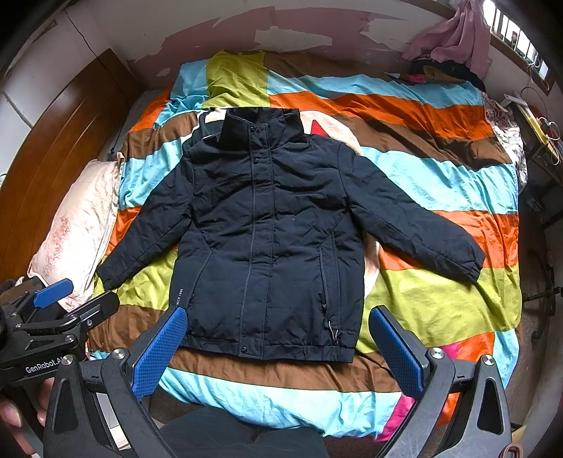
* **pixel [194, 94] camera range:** 75.9 cm
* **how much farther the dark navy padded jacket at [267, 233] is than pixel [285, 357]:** 10.8 cm
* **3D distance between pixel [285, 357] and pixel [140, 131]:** 97.5 cm
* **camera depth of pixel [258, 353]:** 47.2 cm
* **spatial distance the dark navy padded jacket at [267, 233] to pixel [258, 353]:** 31.1 cm
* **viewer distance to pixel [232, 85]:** 72.8 cm
